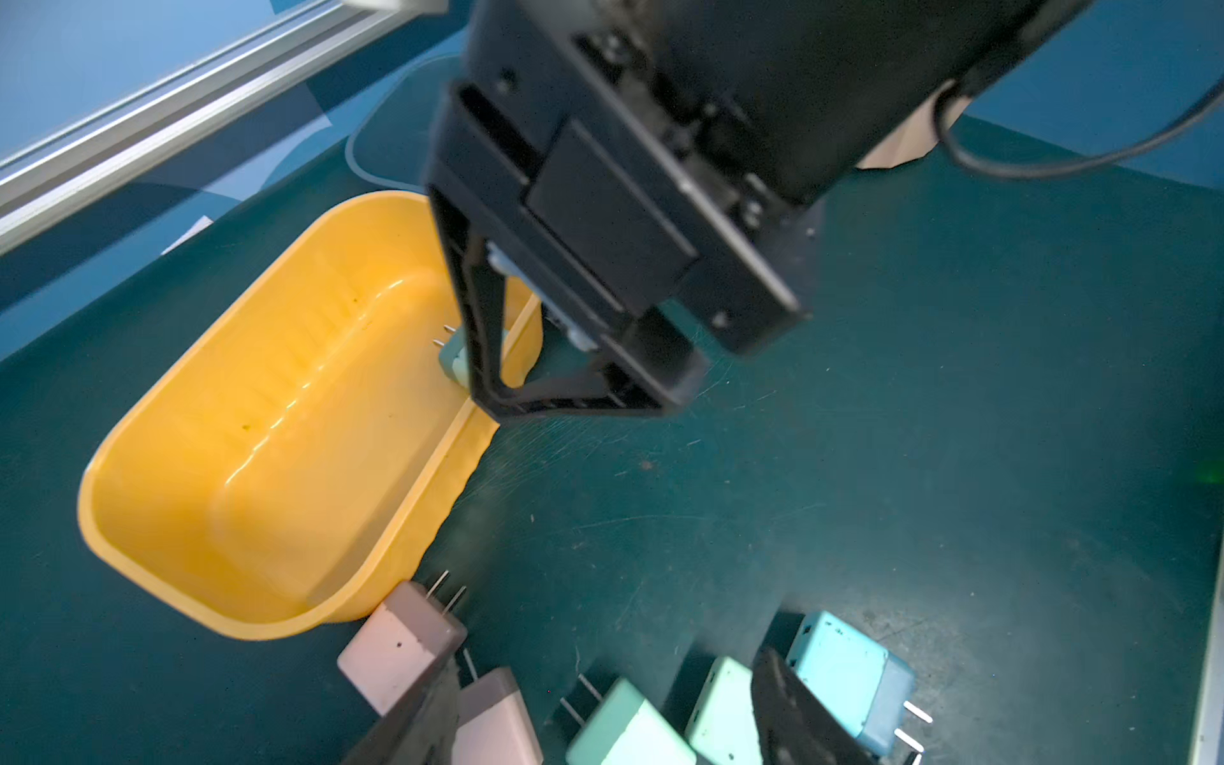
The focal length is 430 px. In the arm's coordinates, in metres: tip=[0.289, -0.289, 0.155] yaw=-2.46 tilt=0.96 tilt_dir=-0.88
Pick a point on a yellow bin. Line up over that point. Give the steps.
Yellow bin: pixel (274, 482)
Where the gripper would land: (610, 649)
Offset right in the image: about -0.201 m
Offset up in the image: about 0.083 m
Image right, in the arm's axes = (cos(yaw), sin(yaw)) = (cos(-2.46), sin(-2.46)) = (-0.777, -0.630)
Image up, in the arm's axes = (-sin(yaw), cos(yaw)) = (0.630, -0.777)
Move = offset right * image right + offset up * image up = -0.201 * (-0.777, -0.630) + 0.083 * (0.630, -0.777) = (0.208, 0.062) m
Goal = tip + move = (0.289, -0.289) + (0.208, 0.062) = (0.497, -0.227) m
Length of the move = sqrt(0.208^2 + 0.062^2) = 0.217 m
Lined up before the move (within 0.02 m)? 0.217 >= 0.02, so no
